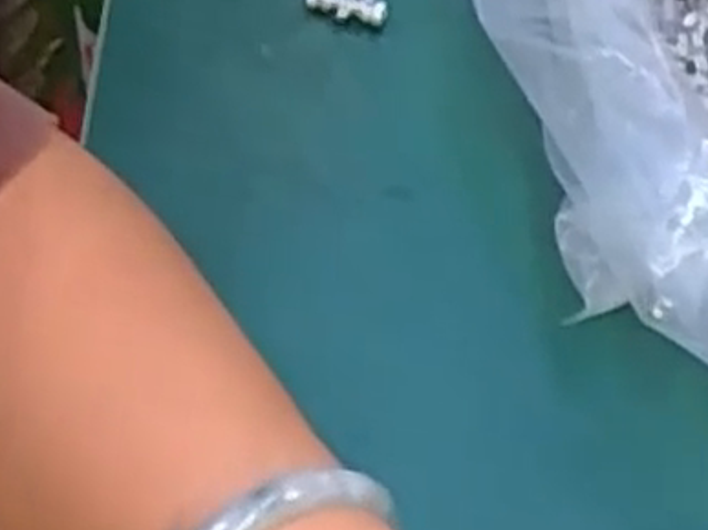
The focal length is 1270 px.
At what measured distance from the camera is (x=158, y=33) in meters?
0.459

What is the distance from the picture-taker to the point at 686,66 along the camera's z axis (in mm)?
402

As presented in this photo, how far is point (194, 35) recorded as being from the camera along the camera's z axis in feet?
1.508

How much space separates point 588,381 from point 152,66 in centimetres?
18.6

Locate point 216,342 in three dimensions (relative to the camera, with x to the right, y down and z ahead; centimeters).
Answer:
(-3.5, 1.9, 32.9)

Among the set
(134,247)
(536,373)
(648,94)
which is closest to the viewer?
(134,247)

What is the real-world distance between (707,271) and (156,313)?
0.501 feet

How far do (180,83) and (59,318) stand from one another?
0.149 meters

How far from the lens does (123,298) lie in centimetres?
32.7

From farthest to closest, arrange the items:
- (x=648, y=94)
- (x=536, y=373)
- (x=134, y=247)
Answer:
(x=536, y=373)
(x=648, y=94)
(x=134, y=247)

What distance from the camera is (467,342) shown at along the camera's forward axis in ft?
1.411

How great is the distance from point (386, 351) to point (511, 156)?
3.17 inches

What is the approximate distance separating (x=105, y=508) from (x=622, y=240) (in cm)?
16.8

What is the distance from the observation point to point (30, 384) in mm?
313

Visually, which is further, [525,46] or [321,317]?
[321,317]

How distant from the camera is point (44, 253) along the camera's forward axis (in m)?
0.327

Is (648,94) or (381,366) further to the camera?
(381,366)

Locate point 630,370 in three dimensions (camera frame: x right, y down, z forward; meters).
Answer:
(0.090, 0.034, 0.416)

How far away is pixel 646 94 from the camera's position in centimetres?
37.3

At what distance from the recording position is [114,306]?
1.069ft

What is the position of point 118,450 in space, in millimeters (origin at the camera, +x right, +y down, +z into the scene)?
(-55, 43, 308)

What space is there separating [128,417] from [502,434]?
0.158 metres

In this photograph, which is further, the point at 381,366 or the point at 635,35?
the point at 381,366
